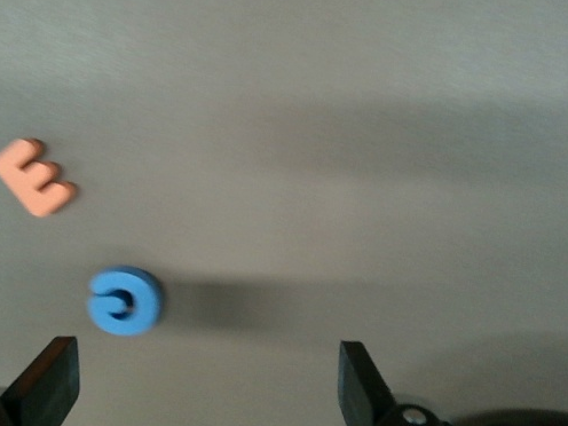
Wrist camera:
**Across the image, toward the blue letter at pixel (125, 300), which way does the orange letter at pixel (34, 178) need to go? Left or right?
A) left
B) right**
B)

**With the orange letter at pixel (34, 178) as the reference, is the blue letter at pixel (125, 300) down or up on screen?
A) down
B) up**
A)

